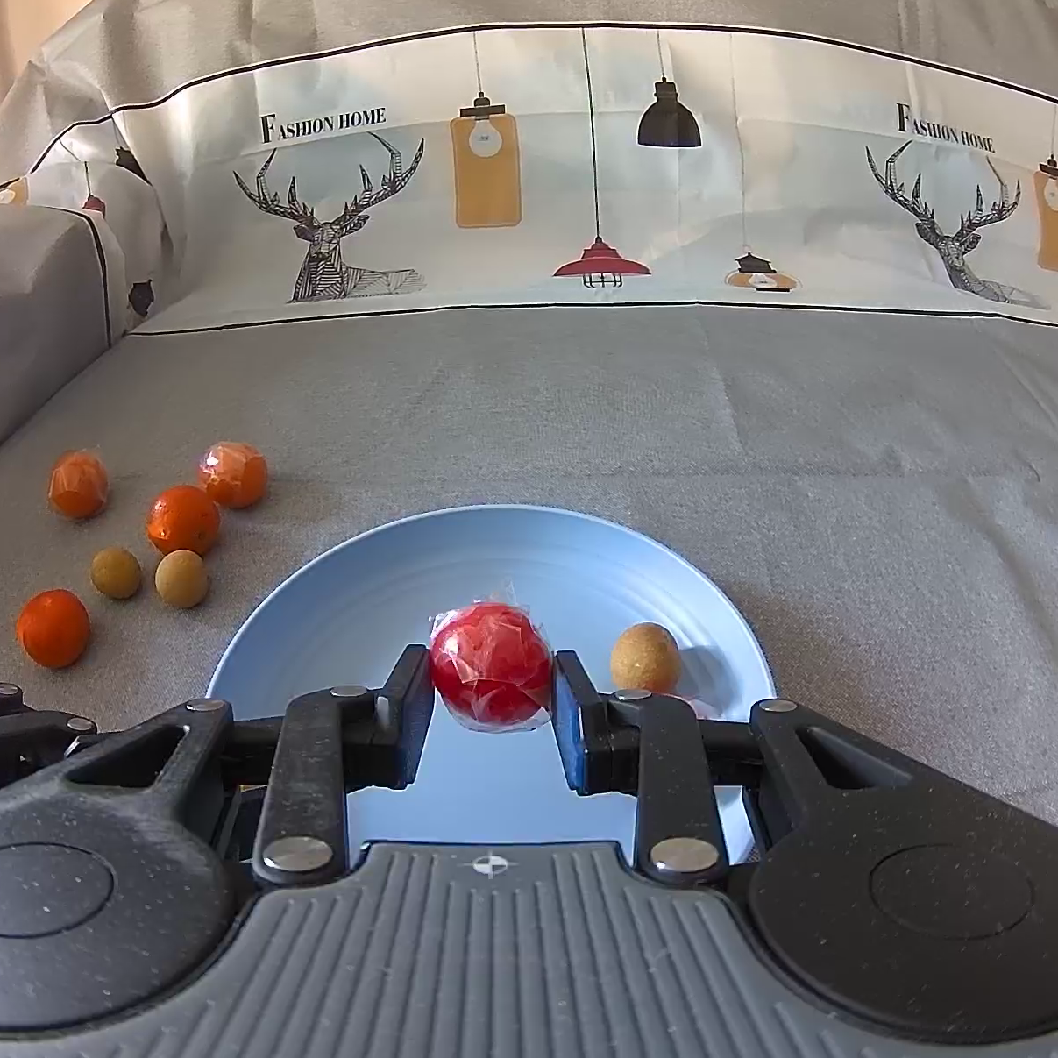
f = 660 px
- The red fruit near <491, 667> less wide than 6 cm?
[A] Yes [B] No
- [A]
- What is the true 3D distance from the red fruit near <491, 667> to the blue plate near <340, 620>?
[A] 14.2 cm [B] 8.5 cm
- [A]
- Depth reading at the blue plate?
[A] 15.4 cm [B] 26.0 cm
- [B]
